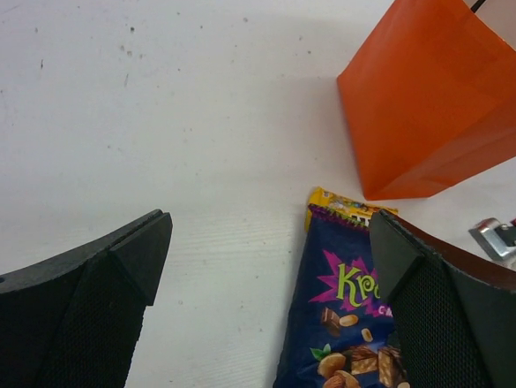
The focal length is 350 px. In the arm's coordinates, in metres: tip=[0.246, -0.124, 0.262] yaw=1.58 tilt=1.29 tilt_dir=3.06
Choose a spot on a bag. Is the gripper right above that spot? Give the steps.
Bag: pixel (451, 89)
Going straight down, the gripper lands at: (199, 296)
Gap right in the image ≈ 0.180 m
Gap up in the image ≈ 0.160 m
Image right, in the arm's axes = (cos(yaw), sin(yaw)) = (cos(1.58), sin(1.58)) = (-0.009, 1.000)
Image up, in the arm's axes = (-sin(yaw), cos(yaw)) = (-1.000, -0.009)
Move = gap right * image right + gap up * image up = 0.180 * (-0.009, 1.000) + 0.160 * (-1.000, -0.009) = (-0.162, 0.179) m
Target = tip + move = (0.246, -0.124) + (-0.162, 0.179) = (0.084, 0.055) m
Distance to move = sqrt((-0.162)^2 + 0.179^2) = 0.241 m
Lined up (within 0.02 m)? 0.241 >= 0.02, so no
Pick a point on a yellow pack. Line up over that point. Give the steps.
Yellow pack: pixel (356, 210)
Going straight down, the gripper lands at: (199, 296)
Gap right in the image ≈ 0.186 m
Gap up in the image ≈ 0.108 m
Image right, in the arm's axes = (cos(yaw), sin(yaw)) = (cos(1.58), sin(1.58)) = (-0.009, 1.000)
Image up, in the arm's axes = (-sin(yaw), cos(yaw)) = (-1.000, -0.009)
Move = gap right * image right + gap up * image up = 0.186 * (-0.009, 1.000) + 0.108 * (-1.000, -0.009) = (-0.110, 0.185) m
Target = tip + move = (0.246, -0.124) + (-0.110, 0.185) = (0.136, 0.061) m
Distance to move = sqrt((-0.110)^2 + 0.185^2) = 0.215 m
Lined up before moving (within 0.02 m)? 0.215 >= 0.02, so no
